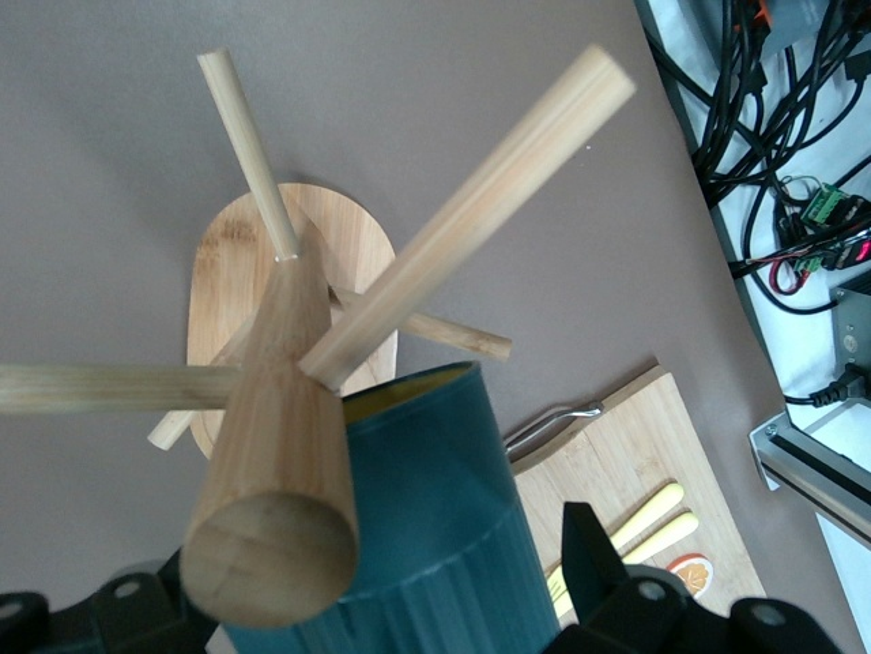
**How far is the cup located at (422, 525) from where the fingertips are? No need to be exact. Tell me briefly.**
The cup located at (422, 525) sits 2 inches from the gripper's fingertips.

